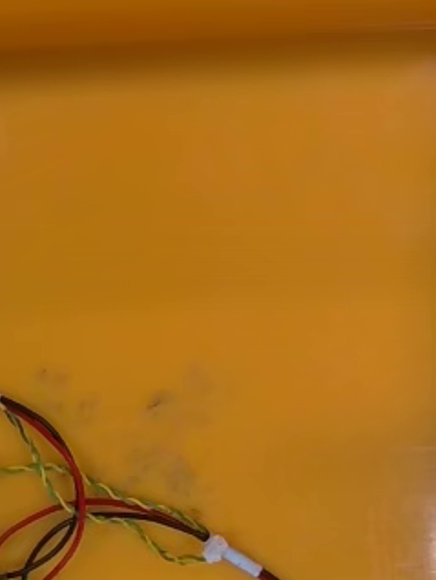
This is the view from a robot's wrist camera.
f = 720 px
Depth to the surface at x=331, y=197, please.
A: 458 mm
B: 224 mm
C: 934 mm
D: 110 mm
B
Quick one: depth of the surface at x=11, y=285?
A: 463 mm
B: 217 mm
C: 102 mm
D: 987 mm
B
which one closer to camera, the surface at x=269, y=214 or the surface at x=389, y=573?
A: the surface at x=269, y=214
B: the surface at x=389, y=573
A
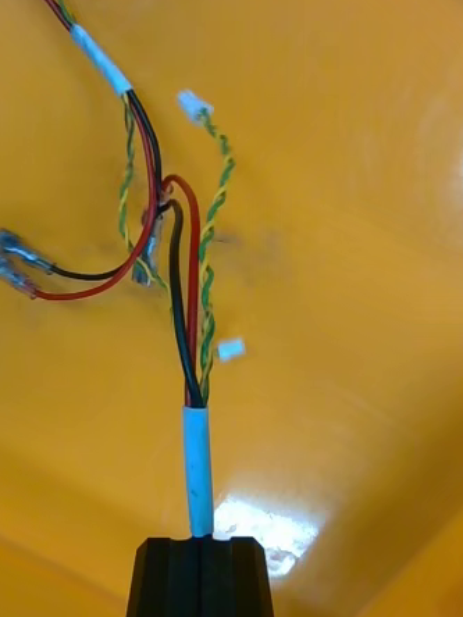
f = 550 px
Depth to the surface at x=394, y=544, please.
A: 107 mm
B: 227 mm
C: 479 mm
B
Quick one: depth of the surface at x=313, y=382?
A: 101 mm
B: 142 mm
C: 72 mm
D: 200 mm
D
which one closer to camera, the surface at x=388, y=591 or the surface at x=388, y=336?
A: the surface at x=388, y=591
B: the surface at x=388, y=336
B
